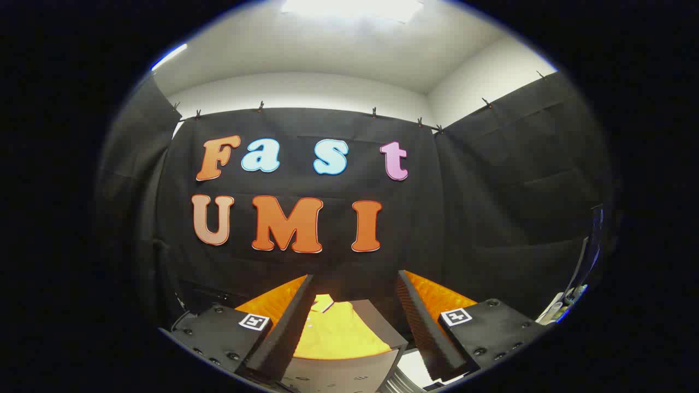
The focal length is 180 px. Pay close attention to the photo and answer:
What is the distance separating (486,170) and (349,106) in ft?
4.427

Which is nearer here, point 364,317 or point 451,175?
point 364,317

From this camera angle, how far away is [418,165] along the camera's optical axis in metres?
1.224

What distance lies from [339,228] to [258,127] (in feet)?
3.111

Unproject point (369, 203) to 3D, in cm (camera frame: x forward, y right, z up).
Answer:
(106.1, 9.6, 0.3)

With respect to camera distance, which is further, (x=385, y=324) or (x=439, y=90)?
(x=439, y=90)

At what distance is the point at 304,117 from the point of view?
108.7 centimetres

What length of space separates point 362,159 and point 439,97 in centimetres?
163.3

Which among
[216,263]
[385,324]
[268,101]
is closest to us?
[385,324]

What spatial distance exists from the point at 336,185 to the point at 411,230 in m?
0.572

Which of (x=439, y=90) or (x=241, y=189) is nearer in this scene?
(x=241, y=189)

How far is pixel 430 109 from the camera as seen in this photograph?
1814 mm

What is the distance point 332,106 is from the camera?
142.8cm

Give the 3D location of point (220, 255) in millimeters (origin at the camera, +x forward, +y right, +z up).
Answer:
(788, -773, -347)

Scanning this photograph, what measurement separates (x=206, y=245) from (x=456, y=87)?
2803 millimetres

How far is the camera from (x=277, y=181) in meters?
0.953

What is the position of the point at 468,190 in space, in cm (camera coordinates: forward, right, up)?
(104.2, 77.9, 10.1)

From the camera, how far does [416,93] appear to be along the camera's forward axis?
6.043ft

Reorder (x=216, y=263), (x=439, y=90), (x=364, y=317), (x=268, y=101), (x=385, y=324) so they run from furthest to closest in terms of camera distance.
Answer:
(x=439, y=90)
(x=268, y=101)
(x=216, y=263)
(x=364, y=317)
(x=385, y=324)

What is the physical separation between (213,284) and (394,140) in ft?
5.504

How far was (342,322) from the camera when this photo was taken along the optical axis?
0.414m

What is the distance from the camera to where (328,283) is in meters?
0.909

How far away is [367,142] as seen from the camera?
115.6 cm
